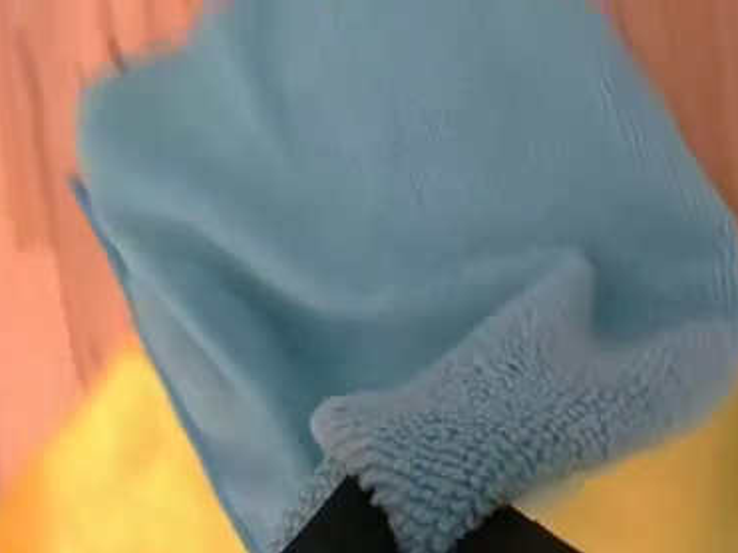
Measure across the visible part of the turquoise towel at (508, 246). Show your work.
Real size ≈ 18.7 cm
Edge pixels: (196, 442), (680, 139)
Size in the image = √((680 − 196)² + (442 − 139)²) = 571 px
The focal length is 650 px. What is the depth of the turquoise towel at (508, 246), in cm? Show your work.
Depth = focal length × real size ÷ size in the image = 650 × 18.7 ÷ 571 = 21.3 cm
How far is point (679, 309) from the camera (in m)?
0.177
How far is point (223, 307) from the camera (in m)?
0.233
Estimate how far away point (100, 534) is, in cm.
28.7
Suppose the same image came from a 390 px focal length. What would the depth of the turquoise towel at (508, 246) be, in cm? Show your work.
Depth = focal length × real size ÷ size in the image = 390 × 18.7 ÷ 571 = 12.8 cm
